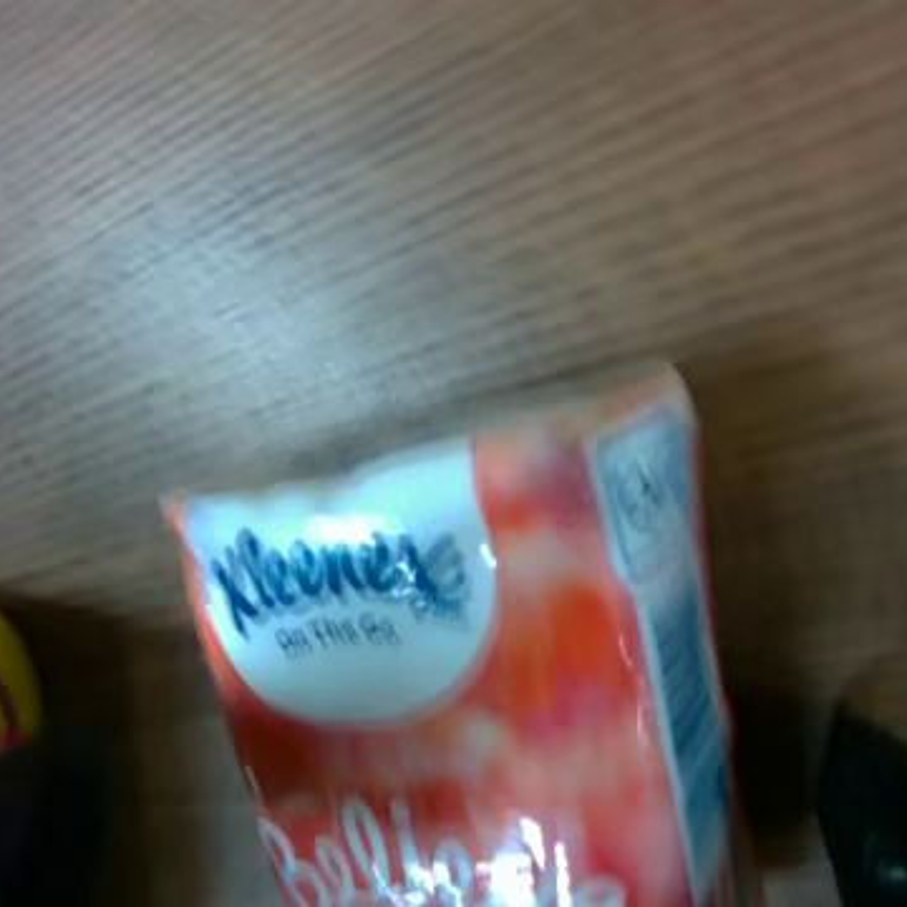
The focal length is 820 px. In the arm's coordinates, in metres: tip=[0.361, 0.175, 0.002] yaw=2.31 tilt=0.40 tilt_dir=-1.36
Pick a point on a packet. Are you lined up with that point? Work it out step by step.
Packet: pixel (495, 772)
Going straight down, the gripper lands at: (466, 750)
Gap right in the picture ≈ 0.009 m
Gap up in the picture ≈ 0.008 m (as if seen from straight overhead; perspective puts the point's pixel below the landing spot)
Picture right, in the arm's axes = (cos(yaw), sin(yaw)) = (cos(2.31), sin(2.31)) = (-0.674, 0.739)
Picture up, in the arm's axes = (-sin(yaw), cos(yaw)) = (-0.739, -0.674)
Move = gap right * picture right + gap up * picture up = 0.009 * (-0.674, 0.739) + 0.008 * (-0.739, -0.674) = (-0.012, 0.001) m
Goal = tip + move = (0.361, 0.175) + (-0.012, 0.001) = (0.349, 0.176) m
Length of the move = sqrt((-0.012)^2 + 0.001^2) = 0.012 m
Lined up (within 0.02 m)? 0.012 < 0.02, so yes
